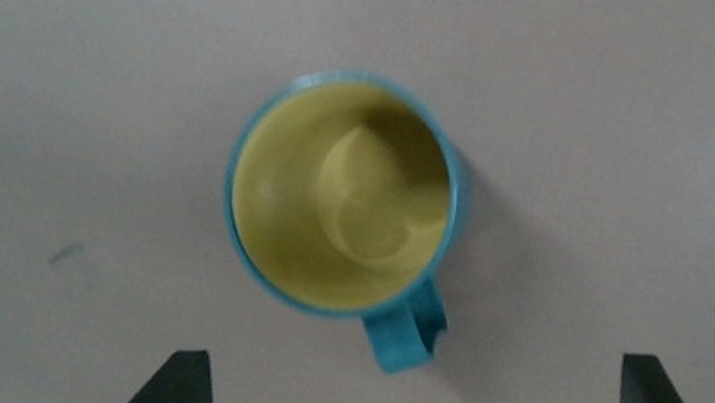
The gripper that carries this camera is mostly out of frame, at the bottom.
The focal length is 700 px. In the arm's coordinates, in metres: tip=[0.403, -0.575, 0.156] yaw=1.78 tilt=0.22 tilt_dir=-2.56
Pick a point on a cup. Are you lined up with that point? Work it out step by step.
Cup: pixel (347, 204)
Going straight down, the gripper lands at: (467, 303)
Offset right in the picture ~ -0.057 m
Offset up in the picture ~ 0.047 m
Picture right, in the arm's axes = (cos(yaw), sin(yaw)) = (cos(1.78), sin(1.78)) = (-0.208, 0.978)
Picture up, in the arm's axes = (-sin(yaw), cos(yaw)) = (-0.978, -0.208)
Move = offset right * picture right + offset up * picture up = -0.057 * (-0.208, 0.978) + 0.047 * (-0.978, -0.208) = (-0.034, -0.066) m
Target = tip + move = (0.403, -0.575) + (-0.034, -0.066) = (0.369, -0.641) m
Length of the move = sqrt((-0.034)**2 + (-0.066)**2) = 0.074 m
Lined up (within 0.02 m)? 0.074 >= 0.02, so no
